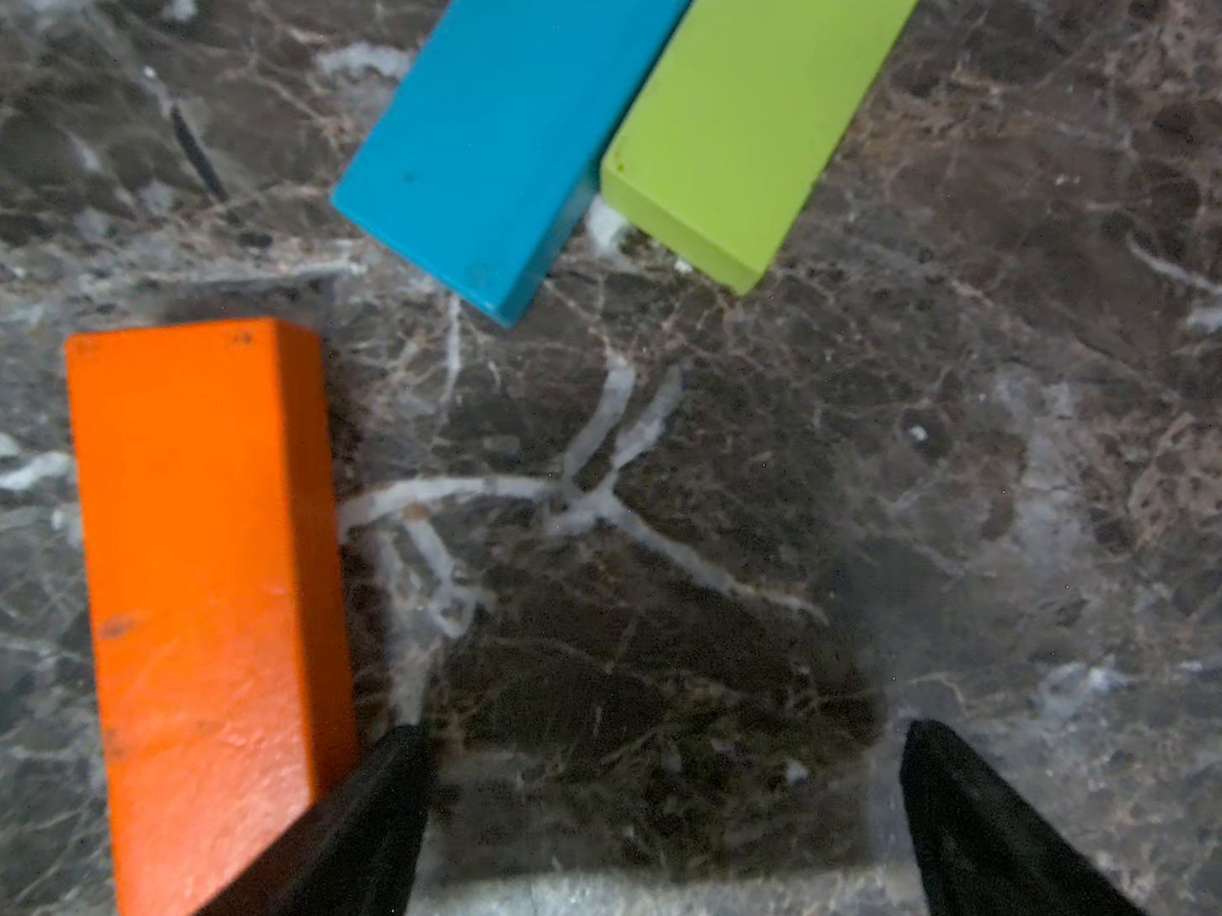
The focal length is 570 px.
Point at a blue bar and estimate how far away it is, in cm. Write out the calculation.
Position in the image: (473, 175)
Edges: (448, 10), (623, 116)
Span in the image = √((623 − 448)² + (116 − 10)²) = 205 px
Actual span ≈ 3.0 cm
Depth = focal length × actual span ÷ span in the image = 570 × 3.0 ÷ 205 = 8.3 cm
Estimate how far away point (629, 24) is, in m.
0.088
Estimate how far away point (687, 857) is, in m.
0.102
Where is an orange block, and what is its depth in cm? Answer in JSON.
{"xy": [197, 404], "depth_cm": 8.3}
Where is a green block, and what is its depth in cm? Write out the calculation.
Position in the image: (736, 123)
Edges: (683, 19), (852, 116)
Span in the image = √((852 − 683)² + (116 − 19)²) = 195 px
Actual span ≈ 3.0 cm
Depth = focal length × actual span ÷ span in the image = 570 × 3.0 ÷ 195 = 8.8 cm
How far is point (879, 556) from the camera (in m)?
0.105
